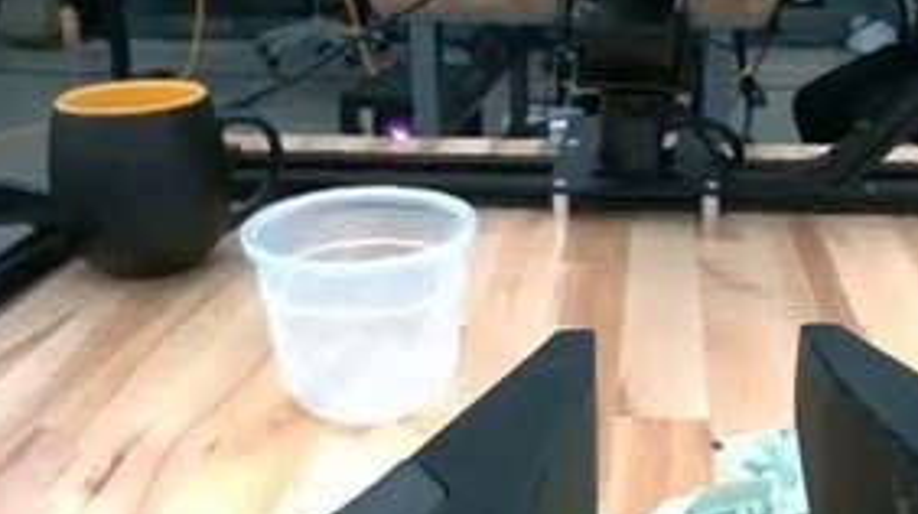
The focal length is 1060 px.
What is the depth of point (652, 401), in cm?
50.4
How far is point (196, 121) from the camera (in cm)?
62.9
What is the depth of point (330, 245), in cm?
53.2
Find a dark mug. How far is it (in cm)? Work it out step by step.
Position in the image: (138, 161)
Endpoints: (130, 83), (149, 274)
Size in pixels = sqrt((149 - 130)^2 + (274 - 83)^2) = 192 px
True size: about 12.0 cm
Depth = focal length * true size / size in pixels = 1060 * 12.0 / 192 = 66.2 cm
